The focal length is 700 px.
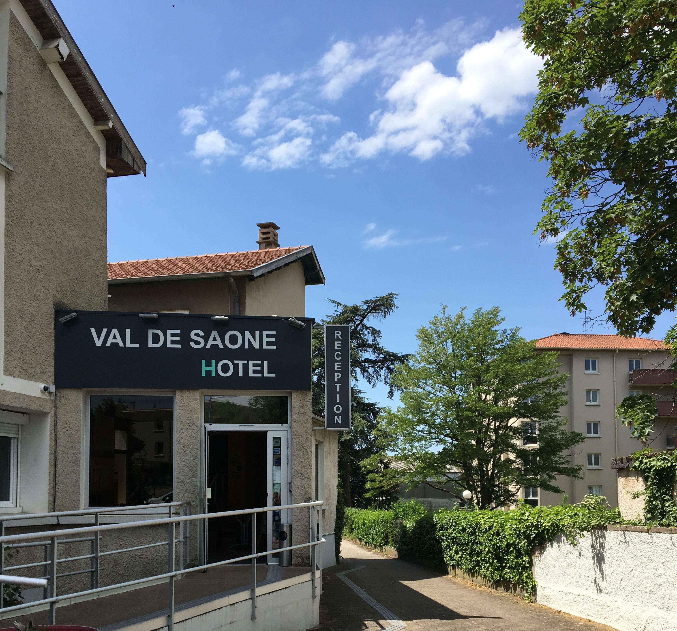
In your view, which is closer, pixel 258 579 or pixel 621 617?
pixel 258 579

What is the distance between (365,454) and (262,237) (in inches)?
722

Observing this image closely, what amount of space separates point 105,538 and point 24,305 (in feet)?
11.3

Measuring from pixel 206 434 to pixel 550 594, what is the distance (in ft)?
25.0

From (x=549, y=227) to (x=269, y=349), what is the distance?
5.81m

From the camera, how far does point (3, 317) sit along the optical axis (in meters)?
8.81

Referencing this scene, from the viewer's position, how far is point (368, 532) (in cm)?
3180

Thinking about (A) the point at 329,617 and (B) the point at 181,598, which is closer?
(B) the point at 181,598

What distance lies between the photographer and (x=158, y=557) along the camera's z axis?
691 centimetres

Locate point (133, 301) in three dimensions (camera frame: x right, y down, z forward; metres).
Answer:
(-4.65, -0.32, 15.95)

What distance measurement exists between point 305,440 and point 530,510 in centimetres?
641

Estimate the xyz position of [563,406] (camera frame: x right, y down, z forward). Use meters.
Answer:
(15.39, 6.26, 47.94)

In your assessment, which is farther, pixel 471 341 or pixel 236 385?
pixel 471 341

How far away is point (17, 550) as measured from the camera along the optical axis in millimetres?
6988

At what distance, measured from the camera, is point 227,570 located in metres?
7.75

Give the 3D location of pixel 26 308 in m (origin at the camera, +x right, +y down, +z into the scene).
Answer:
(-4.19, -0.09, 9.41)

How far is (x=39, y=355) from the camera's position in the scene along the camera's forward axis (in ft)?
32.1

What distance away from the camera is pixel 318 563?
10102 millimetres

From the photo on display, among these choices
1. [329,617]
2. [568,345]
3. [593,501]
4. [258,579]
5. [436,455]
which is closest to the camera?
[258,579]

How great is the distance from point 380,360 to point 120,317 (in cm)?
2784

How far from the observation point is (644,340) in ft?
161

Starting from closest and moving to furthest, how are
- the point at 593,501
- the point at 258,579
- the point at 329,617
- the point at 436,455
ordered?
the point at 258,579, the point at 329,617, the point at 593,501, the point at 436,455

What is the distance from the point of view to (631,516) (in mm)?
22531
